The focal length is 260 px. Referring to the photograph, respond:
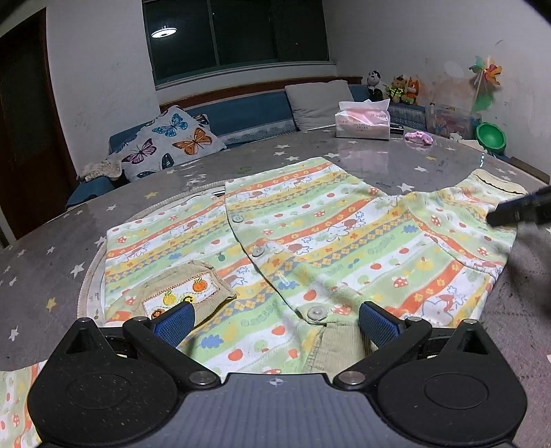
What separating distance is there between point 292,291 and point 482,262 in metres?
0.165

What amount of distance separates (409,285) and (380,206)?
10.8 centimetres

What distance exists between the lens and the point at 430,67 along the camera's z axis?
146.1 cm

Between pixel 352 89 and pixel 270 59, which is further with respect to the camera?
pixel 270 59

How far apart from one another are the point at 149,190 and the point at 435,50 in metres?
2.272

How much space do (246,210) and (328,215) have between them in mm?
95

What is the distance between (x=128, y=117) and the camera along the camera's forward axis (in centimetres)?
145.6

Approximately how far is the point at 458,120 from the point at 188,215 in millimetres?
1890

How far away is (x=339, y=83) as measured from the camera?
1782 millimetres

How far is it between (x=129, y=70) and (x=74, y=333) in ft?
6.529

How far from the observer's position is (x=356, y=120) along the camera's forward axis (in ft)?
1.587

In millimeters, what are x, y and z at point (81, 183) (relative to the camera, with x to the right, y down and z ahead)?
(-1060, -314, 1056)

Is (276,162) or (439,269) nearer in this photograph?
(439,269)

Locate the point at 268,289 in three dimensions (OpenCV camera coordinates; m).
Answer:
(-0.007, 0.035, 0.189)

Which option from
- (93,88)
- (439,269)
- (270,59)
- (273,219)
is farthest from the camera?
(270,59)

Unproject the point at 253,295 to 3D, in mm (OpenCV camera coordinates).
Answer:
(-18, 39, 186)

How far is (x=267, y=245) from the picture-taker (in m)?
0.228

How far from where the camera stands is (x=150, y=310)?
7.25 inches

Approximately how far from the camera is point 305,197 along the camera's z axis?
0.304 meters

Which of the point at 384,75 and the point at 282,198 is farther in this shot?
the point at 384,75

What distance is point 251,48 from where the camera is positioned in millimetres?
2115

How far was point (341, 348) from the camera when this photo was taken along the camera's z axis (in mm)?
130

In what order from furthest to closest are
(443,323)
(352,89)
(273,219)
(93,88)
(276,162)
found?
(352,89) > (93,88) > (276,162) > (273,219) > (443,323)
